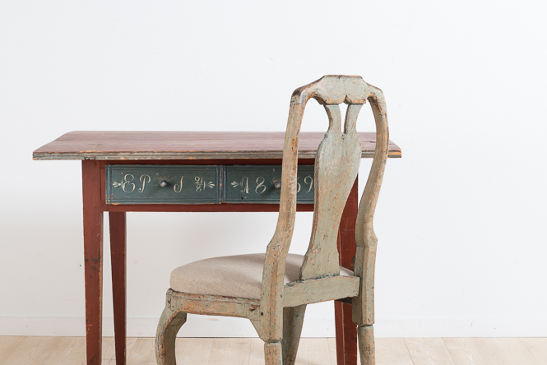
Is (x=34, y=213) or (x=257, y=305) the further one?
(x=34, y=213)

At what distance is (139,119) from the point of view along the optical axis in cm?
314

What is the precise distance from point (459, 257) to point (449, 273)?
8 centimetres

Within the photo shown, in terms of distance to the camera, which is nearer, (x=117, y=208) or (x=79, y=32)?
(x=117, y=208)

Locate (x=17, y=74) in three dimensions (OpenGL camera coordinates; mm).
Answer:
(-1045, 442, -3112)

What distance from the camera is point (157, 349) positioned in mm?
2193

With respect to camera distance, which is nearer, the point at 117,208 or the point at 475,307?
the point at 117,208

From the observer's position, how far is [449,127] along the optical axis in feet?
10.4

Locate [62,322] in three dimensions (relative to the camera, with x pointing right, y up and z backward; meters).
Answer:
(-0.89, -0.59, -3.21)

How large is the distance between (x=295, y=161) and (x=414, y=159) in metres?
1.35

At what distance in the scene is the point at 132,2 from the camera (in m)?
3.10

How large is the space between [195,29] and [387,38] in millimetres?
775

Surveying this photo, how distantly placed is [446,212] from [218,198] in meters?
1.33

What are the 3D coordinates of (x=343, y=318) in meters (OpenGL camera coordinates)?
(0.23, -0.44, -2.51)

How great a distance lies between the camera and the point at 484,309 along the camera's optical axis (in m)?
3.27

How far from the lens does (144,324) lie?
10.6 ft

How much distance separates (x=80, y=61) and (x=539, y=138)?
6.25 ft

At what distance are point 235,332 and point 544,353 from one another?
124 centimetres

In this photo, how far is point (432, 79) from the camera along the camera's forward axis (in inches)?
124

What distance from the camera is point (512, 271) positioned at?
128 inches

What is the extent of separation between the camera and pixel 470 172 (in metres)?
3.20
